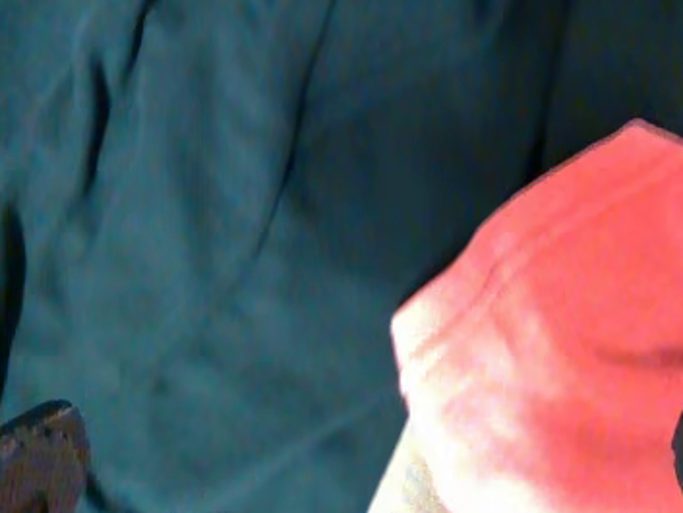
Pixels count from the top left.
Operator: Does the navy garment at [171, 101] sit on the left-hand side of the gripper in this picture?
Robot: yes
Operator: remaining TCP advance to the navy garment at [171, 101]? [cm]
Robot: 11.6 cm ahead.
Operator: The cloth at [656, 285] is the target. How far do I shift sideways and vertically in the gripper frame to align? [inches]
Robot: Shift 3.5 in to the right and 1.5 in down.
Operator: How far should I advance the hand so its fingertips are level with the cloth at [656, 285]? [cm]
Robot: Something like 9.9 cm.
